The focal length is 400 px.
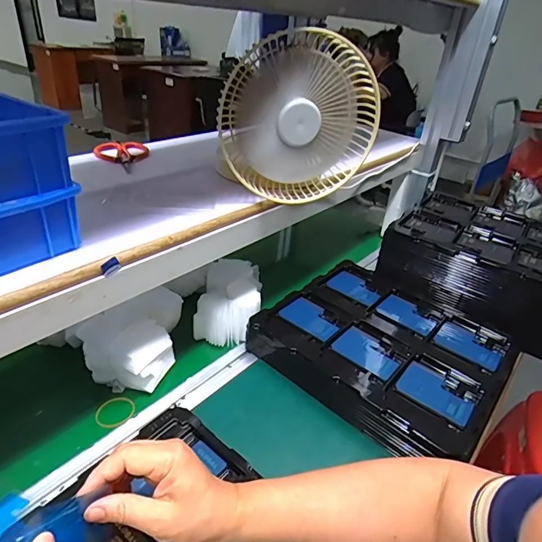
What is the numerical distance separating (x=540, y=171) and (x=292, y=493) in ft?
8.376

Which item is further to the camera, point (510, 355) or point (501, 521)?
point (510, 355)

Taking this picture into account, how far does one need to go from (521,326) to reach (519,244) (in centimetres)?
15.6

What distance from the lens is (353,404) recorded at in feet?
1.647

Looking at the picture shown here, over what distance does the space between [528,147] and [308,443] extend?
2210 millimetres

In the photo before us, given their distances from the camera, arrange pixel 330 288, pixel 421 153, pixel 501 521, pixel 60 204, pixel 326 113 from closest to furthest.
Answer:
pixel 501 521
pixel 60 204
pixel 326 113
pixel 330 288
pixel 421 153

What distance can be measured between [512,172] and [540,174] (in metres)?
0.178

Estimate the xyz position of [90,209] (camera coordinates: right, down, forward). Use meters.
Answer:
(-0.205, -0.069, 0.457)

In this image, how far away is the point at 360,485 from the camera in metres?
0.366

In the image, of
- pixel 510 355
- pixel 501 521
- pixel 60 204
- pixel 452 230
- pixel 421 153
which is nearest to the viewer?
pixel 501 521

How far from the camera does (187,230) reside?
17.63 inches

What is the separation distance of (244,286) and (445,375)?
0.326 meters

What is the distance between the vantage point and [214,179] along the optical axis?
593 mm

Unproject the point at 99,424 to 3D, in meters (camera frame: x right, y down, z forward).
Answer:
(-0.208, 0.187, 0.489)

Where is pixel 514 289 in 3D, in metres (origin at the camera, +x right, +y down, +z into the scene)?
(0.377, 0.028, 0.625)

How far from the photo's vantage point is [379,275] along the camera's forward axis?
72.7 cm

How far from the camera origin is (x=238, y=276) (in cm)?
68.0

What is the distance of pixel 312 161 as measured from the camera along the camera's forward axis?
1.834 ft

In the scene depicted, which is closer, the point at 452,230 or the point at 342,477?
the point at 342,477

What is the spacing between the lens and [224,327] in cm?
60.1

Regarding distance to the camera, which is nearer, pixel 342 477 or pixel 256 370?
pixel 342 477

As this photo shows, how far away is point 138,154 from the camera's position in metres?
0.641

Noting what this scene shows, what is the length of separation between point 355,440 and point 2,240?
0.436 meters
